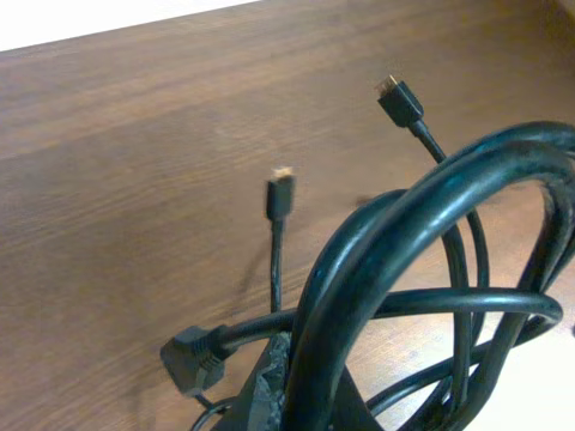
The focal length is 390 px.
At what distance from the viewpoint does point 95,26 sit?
49.8cm

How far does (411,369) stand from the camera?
1.267 feet

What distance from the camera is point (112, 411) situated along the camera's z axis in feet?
1.104

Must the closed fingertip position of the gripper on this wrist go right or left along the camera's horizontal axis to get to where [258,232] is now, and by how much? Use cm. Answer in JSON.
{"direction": "left", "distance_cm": 3.6}

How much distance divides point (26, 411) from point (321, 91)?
0.459 meters

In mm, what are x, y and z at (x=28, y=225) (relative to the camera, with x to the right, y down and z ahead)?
(-253, 10, 392)

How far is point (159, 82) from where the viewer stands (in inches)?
19.18

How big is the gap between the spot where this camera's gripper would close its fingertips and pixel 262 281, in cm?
31.0

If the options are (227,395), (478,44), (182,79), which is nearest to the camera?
(227,395)

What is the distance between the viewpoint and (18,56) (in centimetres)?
47.1

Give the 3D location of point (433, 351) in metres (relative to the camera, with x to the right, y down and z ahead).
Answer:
(0.152, 0.142, 0.397)

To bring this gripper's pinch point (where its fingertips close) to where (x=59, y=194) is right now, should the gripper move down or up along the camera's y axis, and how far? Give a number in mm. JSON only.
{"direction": "up", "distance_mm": 55}

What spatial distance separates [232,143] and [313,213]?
0.419ft

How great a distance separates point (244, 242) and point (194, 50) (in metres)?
0.274

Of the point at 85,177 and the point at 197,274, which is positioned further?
the point at 85,177

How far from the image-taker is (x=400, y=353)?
391 mm

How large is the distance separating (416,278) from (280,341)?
372 millimetres

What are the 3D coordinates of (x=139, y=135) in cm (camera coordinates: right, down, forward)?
(-16.7, -9.1, 45.2)

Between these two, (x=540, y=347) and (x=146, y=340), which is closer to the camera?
(x=146, y=340)

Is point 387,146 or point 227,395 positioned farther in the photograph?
point 387,146

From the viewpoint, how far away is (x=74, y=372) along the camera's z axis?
344 mm

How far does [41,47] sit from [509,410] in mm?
668

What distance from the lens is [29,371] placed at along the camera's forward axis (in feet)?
1.117

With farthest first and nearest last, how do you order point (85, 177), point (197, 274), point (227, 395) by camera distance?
point (85, 177)
point (197, 274)
point (227, 395)

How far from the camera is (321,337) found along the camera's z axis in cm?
6.2

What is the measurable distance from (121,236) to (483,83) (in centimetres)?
54.9

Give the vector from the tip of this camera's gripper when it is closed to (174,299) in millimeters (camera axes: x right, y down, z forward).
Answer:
(-113, 48, 287)
